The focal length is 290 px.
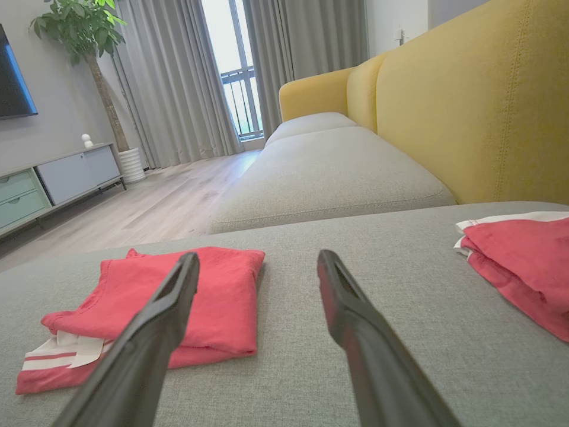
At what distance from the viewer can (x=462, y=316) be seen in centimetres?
24.0

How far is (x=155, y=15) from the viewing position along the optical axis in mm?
3364

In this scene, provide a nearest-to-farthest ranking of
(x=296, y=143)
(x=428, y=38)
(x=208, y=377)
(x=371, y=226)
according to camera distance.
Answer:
(x=208, y=377)
(x=371, y=226)
(x=428, y=38)
(x=296, y=143)

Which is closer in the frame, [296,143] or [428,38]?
[428,38]

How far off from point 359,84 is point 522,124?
5.085 ft

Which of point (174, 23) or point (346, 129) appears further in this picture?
point (174, 23)

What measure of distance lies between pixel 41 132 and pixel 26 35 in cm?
87.0

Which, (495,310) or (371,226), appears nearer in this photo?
(495,310)

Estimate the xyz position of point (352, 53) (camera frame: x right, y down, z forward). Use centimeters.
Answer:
(72.8, -172.8, 335.7)

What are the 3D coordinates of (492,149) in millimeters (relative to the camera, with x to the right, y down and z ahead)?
(367, -113, 556)

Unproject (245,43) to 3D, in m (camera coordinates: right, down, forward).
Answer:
(-0.464, -1.993, 3.535)

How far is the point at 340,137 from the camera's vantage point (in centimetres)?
124.0

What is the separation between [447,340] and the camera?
0.722ft

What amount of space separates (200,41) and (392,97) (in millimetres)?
3063

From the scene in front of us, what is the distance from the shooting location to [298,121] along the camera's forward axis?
7.382ft

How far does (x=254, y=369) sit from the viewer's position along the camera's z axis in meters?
0.214

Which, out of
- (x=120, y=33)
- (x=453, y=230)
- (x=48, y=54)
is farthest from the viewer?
(x=120, y=33)

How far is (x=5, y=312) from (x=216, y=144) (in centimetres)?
369.4

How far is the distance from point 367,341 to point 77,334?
0.283m

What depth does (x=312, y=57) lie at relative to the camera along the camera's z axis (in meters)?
3.408

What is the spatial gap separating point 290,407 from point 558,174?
596 mm

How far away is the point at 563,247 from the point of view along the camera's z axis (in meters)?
0.246

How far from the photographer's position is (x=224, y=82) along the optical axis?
3.692 m
